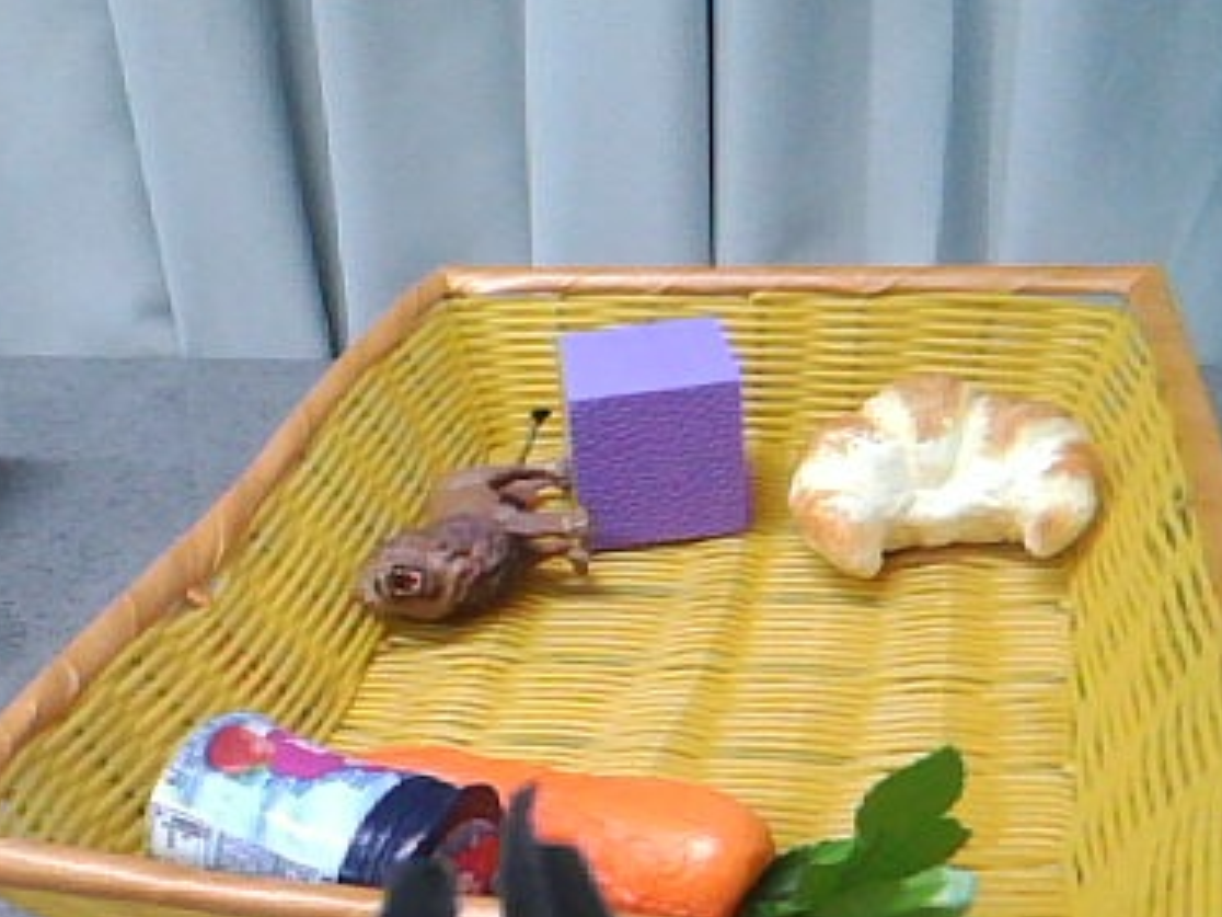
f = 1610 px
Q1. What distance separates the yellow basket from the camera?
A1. Roughly 17.5 inches.

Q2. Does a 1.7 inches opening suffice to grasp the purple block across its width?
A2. no

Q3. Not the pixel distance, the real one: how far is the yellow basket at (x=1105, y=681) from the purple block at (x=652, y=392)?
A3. They're about 6.8 inches apart.

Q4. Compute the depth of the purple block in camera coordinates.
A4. Estimated at 21.3 inches.

